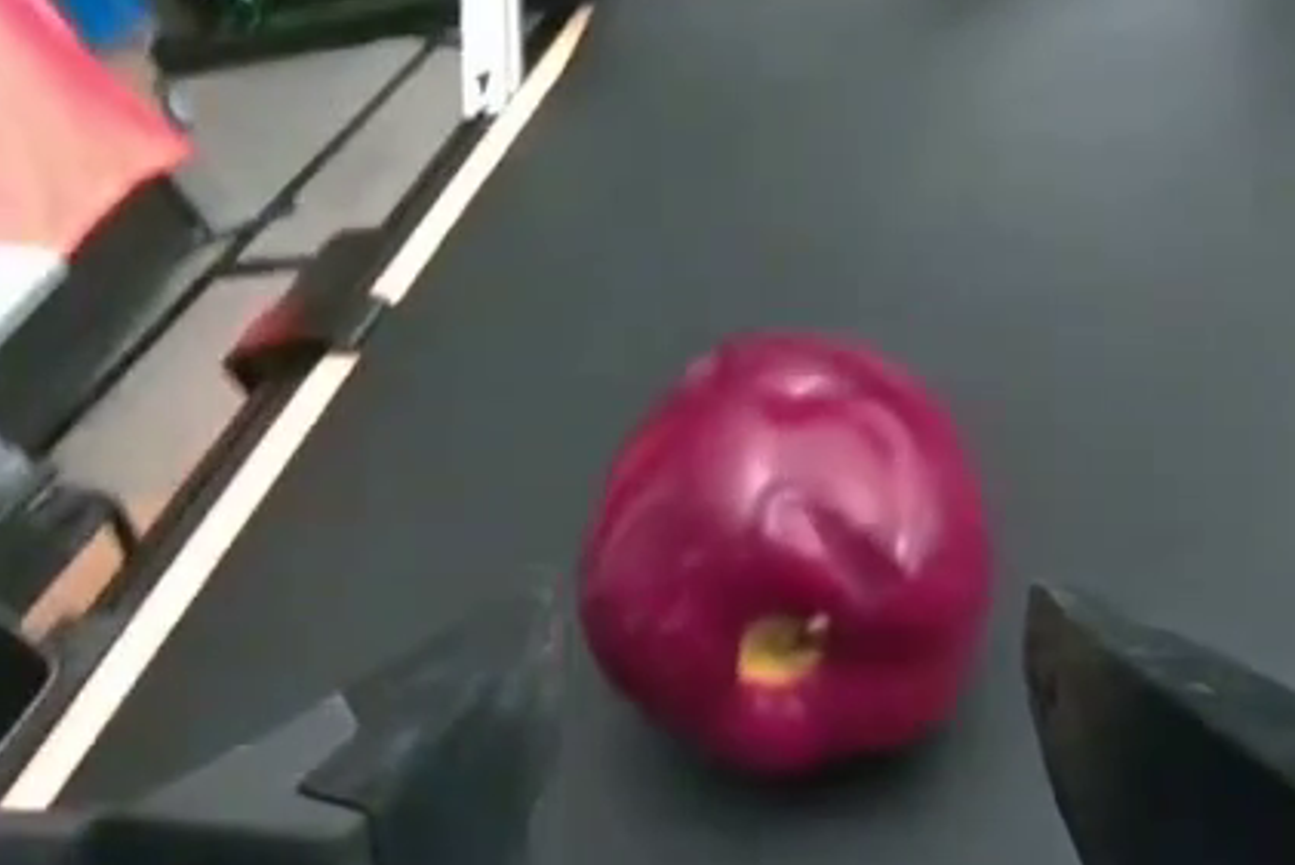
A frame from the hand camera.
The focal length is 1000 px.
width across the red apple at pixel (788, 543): 0.07 m.
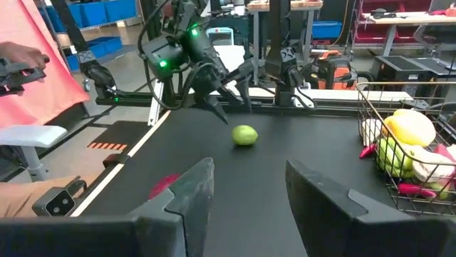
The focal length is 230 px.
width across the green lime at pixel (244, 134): 0.06 m.
